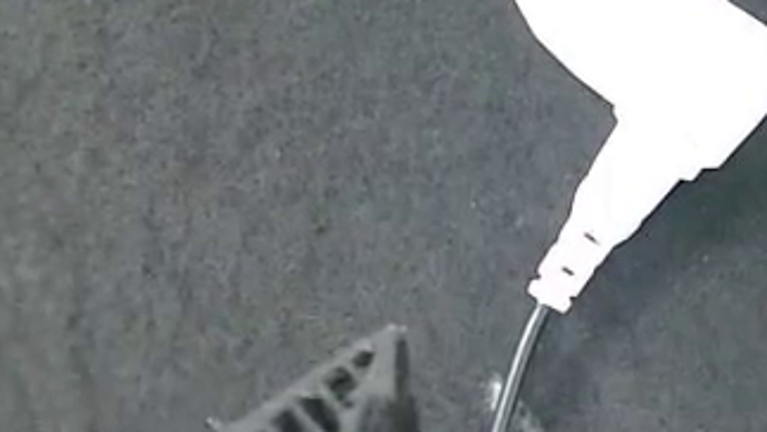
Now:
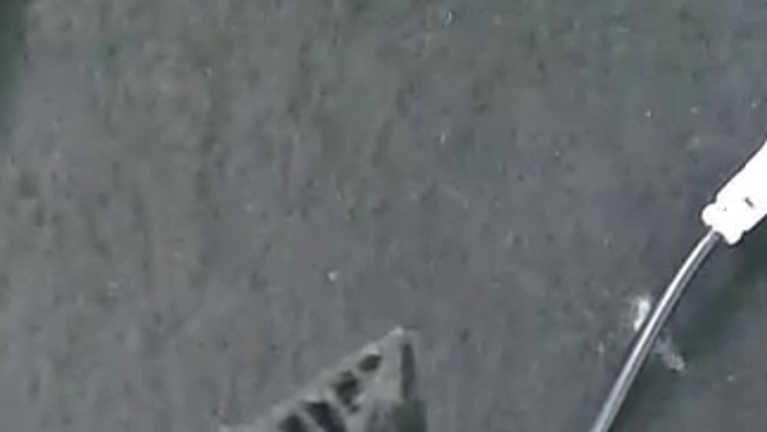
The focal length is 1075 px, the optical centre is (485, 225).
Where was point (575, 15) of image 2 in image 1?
[392, 127]
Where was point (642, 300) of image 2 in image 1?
[494, 382]
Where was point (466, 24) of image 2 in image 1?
[294, 157]
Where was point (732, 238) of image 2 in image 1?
[562, 307]
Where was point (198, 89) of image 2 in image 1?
[58, 269]
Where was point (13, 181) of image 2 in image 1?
out of view
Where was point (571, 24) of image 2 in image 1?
[389, 136]
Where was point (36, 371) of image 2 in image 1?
out of view
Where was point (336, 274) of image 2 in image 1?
[212, 417]
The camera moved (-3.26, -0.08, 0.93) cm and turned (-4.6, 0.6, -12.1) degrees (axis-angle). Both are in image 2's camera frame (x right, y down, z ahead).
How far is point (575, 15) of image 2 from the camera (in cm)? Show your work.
Match in image 1: (392, 127)
Lens distortion: small
Corrected for the turn = (392, 127) rotated by (4.6, -0.6, 12.1) degrees = (412, 21)
Parallax in x = 412 - 575 = -163 px
Pixels from centre = 412 - 485 = -73 px
Depth = (focal length * move right - pixels from centre * move ahead) / parallax = (1075 * (-3.26) - (-73) * 0.93) / (-163) = (-3504.5 - (-67.89)) / (-163) = -3436.61 / (-163) = 21.1 cm
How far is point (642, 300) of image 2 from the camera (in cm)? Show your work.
Match in image 1: (494, 382)
Lens distortion: small
Corrected for the turn = (494, 382) rotated by (4.6, -0.6, 12.1) degrees = (459, 293)
Parallax in x = 459 - 642 = -183 px
Pixels from centre = 459 - 485 = -26 px
Depth = (focal length * move right - pixels from centre * move ahead) / parallax = (1075 * (-3.26) - (-26) * 0.93) / (-183) = (-3504.5 - (-24.18)) / (-183) = -3480.32 / (-183) = 19.0 cm
